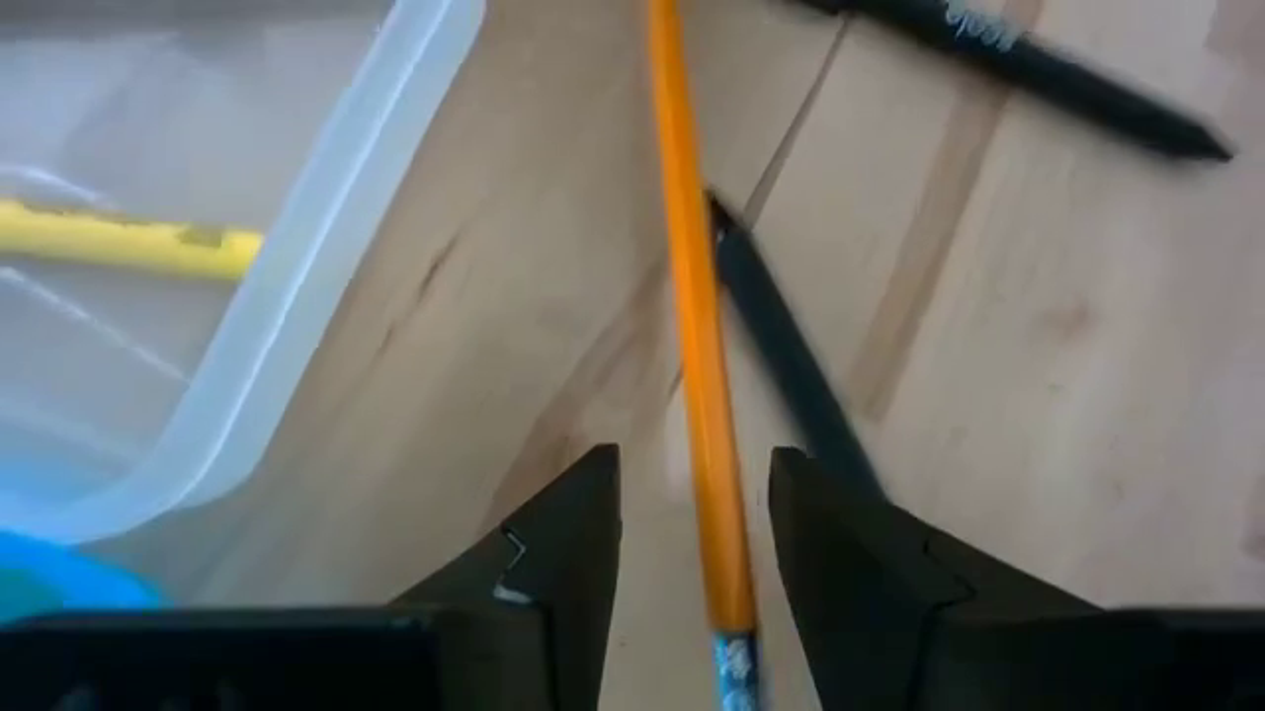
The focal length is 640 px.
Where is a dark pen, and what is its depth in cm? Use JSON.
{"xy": [791, 376], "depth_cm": 14.1}
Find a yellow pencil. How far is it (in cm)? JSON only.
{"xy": [129, 237], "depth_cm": 12.2}
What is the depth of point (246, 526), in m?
0.138
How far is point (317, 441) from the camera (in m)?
0.144
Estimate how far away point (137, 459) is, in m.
0.136
